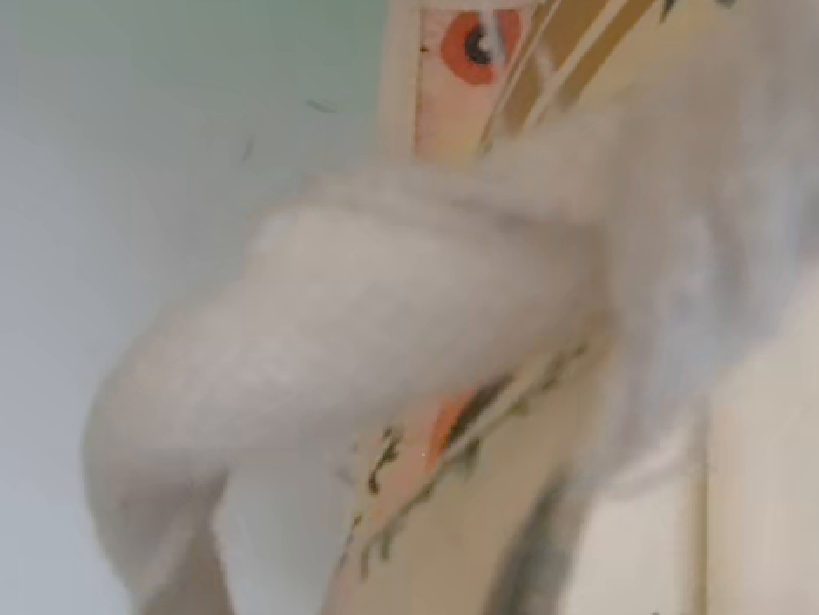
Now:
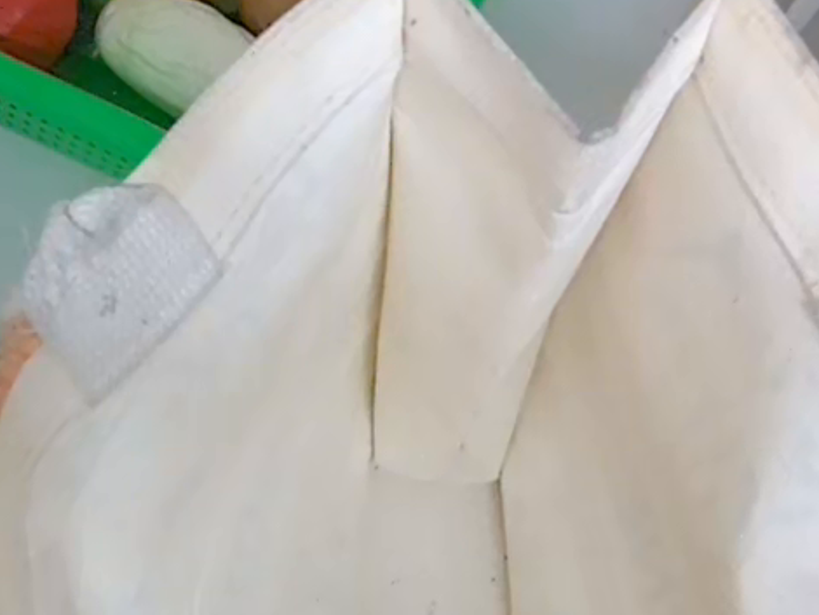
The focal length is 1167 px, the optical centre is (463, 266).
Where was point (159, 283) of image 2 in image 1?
moved
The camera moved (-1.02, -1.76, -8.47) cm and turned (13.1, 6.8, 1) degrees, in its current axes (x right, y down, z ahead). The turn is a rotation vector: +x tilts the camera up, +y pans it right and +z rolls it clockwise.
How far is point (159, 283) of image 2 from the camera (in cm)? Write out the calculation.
In image 1: it moved, so can't triangulate
Depth ~ 25.1 cm
